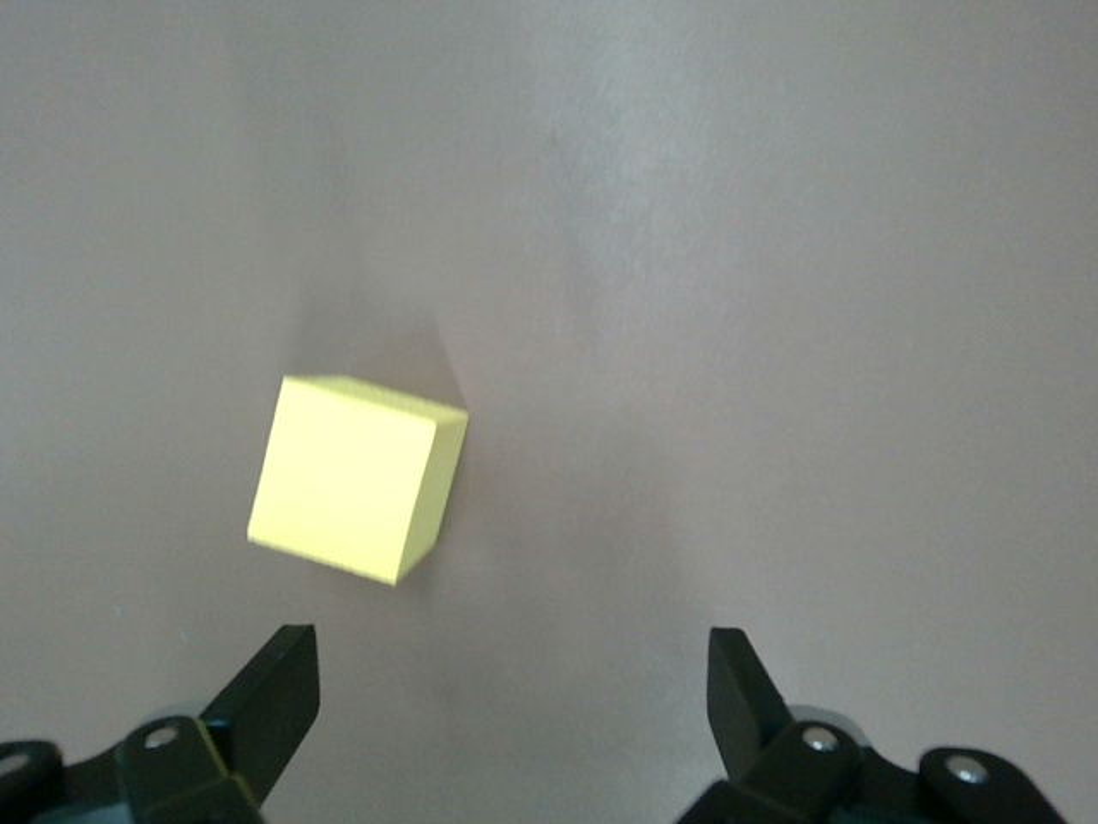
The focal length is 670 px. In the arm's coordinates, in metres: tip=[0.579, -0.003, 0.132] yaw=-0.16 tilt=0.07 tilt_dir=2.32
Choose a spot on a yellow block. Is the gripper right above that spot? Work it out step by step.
Yellow block: at (361, 462)
Where the gripper would land: (550, 542)
Gap right in the picture ≈ -0.065 m
Gap up in the picture ≈ 0.044 m
Picture right, in the arm's axes = (cos(yaw), sin(yaw)) = (cos(-0.16), sin(-0.16)) = (0.987, -0.159)
Picture up, in the arm's axes = (-sin(yaw), cos(yaw)) = (0.159, 0.987)
Move = gap right × picture right + gap up × picture up = -0.065 × (0.987, -0.159) + 0.044 × (0.159, 0.987) = (-0.057, 0.054) m
Goal = tip + move = (0.579, -0.003) + (-0.057, 0.054) = (0.522, 0.051) m
Distance to move = √((-0.057)² + 0.054²) = 0.079 m
Lined up (within 0.02 m)? 0.079 ≥ 0.02, so no
